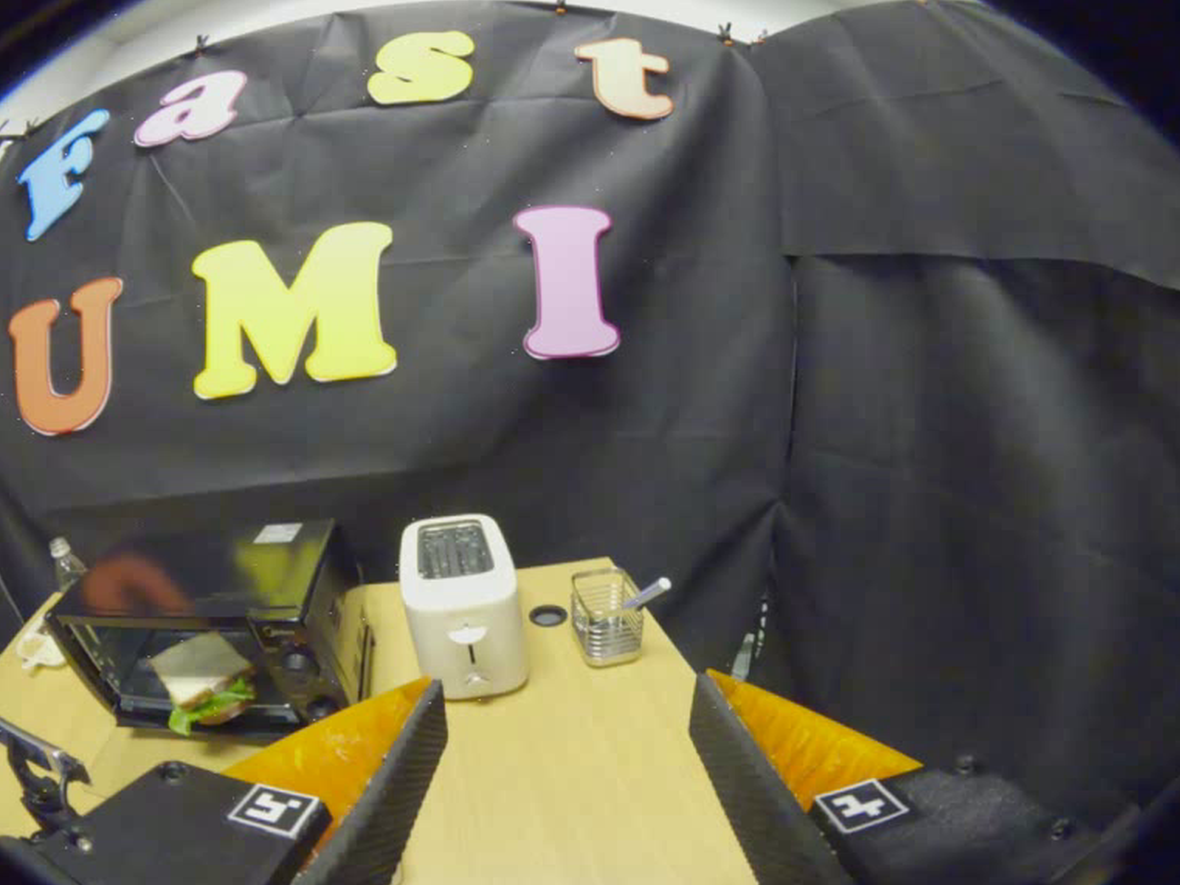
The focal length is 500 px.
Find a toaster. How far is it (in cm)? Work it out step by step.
Pixel: (464, 606)
Endpoints: (407, 616), (520, 598)
Size in the image = sqrt((520 - 407)**2 + (616 - 598)**2) = 114 px
True size ~ 11.7 cm
Depth = focal length * true size / size in the image = 500 * 11.7 / 114 = 51.3 cm
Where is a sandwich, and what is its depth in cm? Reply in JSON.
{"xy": [205, 681], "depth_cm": 37.6}
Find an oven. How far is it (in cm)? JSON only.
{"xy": [210, 620], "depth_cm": 36.7}
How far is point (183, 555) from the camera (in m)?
0.48
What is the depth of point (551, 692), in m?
0.54
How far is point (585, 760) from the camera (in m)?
0.43
